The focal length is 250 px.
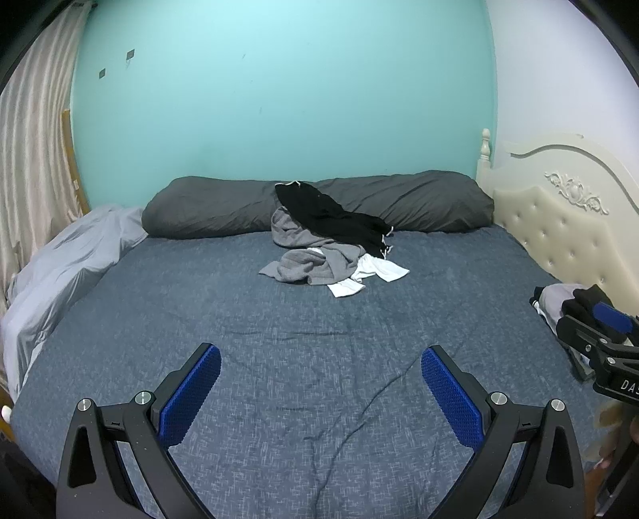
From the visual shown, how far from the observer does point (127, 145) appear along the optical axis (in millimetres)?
1084

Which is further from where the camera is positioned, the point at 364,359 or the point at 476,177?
the point at 476,177

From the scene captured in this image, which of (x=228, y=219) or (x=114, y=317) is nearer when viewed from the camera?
(x=114, y=317)

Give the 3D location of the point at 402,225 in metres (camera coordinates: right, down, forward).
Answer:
(0.399, -0.212, 1.135)

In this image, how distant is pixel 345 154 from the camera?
49.30 inches

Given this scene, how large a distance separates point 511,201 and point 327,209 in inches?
40.64

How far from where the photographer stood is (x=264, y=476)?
1.030ft

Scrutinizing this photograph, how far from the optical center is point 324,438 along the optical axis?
39.3 cm

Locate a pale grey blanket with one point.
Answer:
[68,264]

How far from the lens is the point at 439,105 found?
42.53 inches

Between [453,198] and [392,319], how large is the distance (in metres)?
0.82

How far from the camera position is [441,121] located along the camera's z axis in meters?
1.14

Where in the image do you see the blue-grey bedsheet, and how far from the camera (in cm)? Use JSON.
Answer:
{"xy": [280, 339], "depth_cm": 60.7}

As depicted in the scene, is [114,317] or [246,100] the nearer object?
[114,317]

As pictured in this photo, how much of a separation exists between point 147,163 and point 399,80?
1607 millimetres

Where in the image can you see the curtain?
[36,160]

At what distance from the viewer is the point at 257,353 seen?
562 mm

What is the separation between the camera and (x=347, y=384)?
1.635ft

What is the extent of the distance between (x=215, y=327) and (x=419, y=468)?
614 millimetres

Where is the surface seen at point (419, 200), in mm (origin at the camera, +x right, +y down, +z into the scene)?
(489, -338, 1108)
